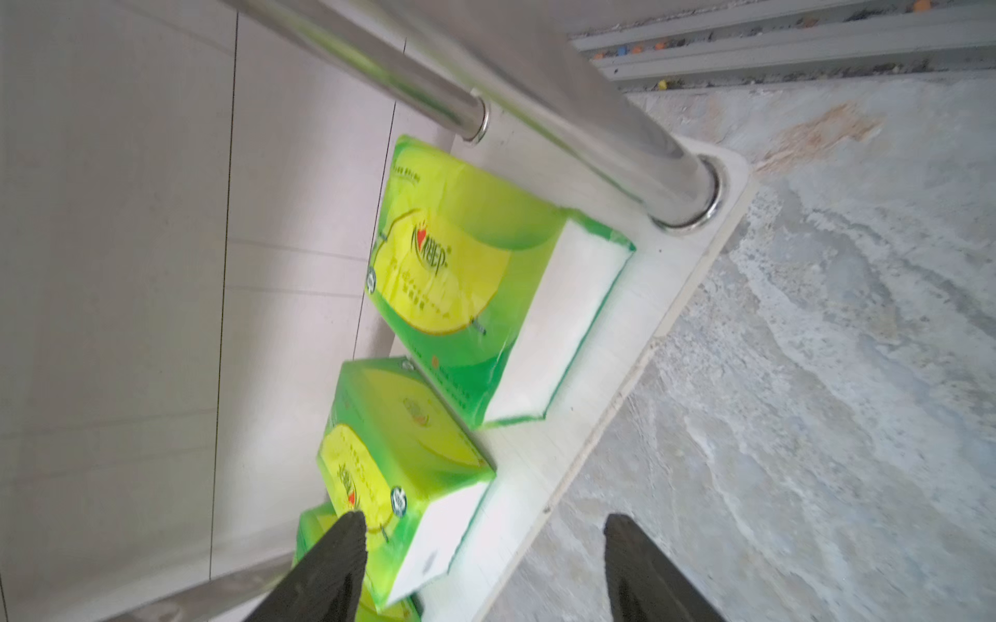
Operator: With the gripper opened to 7 inches, will the green pack @ (493, 273) fit between the fingers? (yes/no)
Robot: Yes.
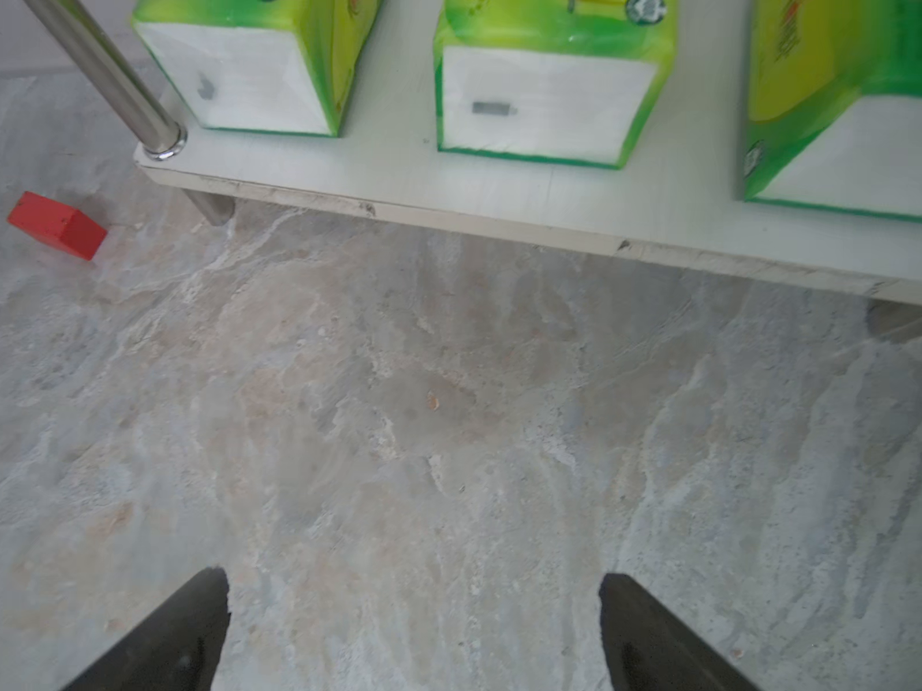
Operator: With the gripper opened to 2 inches, will the red block fit between the fingers? (yes/no)
Robot: Yes.
